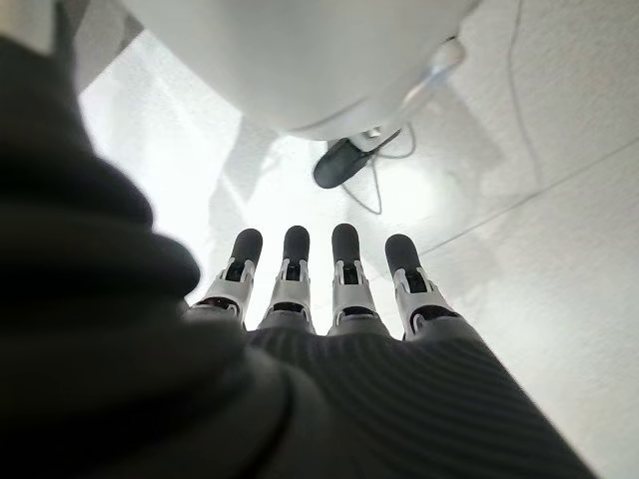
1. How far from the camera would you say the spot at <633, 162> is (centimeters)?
47.3
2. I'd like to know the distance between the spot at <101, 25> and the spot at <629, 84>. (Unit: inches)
38.1
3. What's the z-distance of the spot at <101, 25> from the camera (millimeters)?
616
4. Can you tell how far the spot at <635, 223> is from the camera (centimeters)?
48.5
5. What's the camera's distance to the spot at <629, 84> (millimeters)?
444
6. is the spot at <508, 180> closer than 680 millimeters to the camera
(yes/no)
yes
